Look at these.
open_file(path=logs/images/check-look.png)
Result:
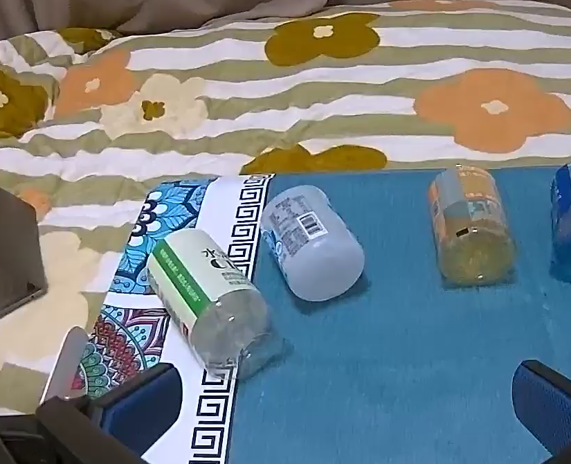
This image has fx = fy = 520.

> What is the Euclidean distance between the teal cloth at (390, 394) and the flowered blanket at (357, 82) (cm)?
77.3cm
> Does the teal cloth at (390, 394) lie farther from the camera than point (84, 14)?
no
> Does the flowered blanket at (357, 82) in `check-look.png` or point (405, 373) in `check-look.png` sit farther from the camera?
the flowered blanket at (357, 82) in `check-look.png`
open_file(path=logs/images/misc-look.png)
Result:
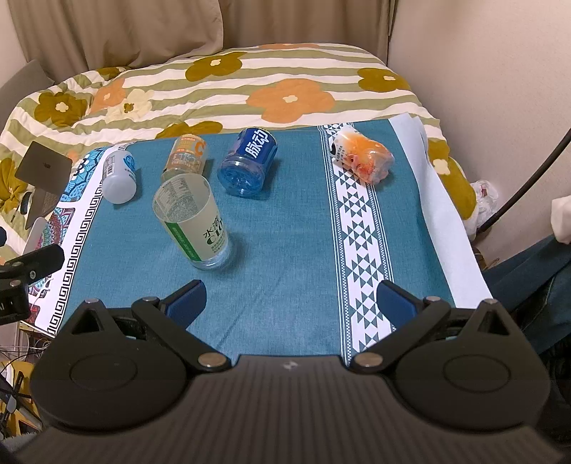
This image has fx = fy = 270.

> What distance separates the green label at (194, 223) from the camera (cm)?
23.9cm
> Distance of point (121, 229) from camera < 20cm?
no
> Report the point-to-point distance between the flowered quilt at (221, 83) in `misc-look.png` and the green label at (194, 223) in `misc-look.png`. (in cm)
87.7cm
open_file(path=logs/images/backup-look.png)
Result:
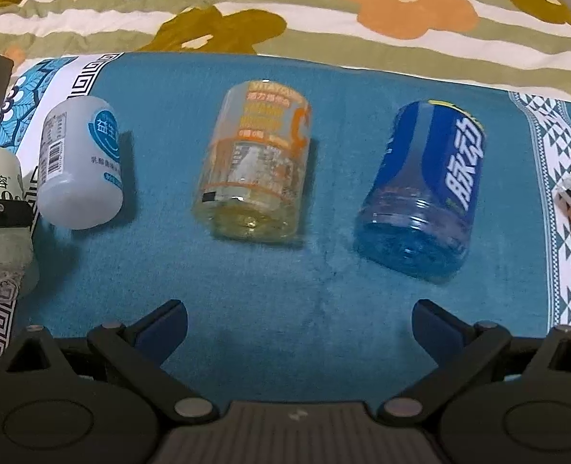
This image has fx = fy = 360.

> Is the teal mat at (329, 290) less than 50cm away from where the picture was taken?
yes
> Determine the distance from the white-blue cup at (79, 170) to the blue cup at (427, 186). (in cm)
19.2cm
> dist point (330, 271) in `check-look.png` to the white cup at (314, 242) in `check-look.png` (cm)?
2.6cm
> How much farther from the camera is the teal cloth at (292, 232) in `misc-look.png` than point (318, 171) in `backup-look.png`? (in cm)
10.8cm
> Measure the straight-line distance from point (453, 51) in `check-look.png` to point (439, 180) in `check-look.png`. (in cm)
74.3cm
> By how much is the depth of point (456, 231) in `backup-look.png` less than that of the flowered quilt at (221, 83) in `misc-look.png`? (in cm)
74.5cm
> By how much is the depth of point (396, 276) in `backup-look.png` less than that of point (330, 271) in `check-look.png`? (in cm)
15.7cm
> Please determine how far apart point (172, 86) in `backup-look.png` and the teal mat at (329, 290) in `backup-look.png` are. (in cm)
20.0cm
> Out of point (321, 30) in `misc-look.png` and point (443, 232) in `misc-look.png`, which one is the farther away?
point (321, 30) in `misc-look.png`
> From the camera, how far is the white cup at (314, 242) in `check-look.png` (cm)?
35.8cm
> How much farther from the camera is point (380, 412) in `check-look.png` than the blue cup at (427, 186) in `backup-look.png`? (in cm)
15.6cm
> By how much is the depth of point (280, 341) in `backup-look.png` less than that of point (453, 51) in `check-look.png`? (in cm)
81.1cm
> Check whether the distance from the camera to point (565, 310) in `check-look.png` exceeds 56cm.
no
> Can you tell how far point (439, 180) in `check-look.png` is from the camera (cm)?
39.8cm
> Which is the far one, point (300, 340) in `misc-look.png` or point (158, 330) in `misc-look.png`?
point (300, 340) in `misc-look.png`
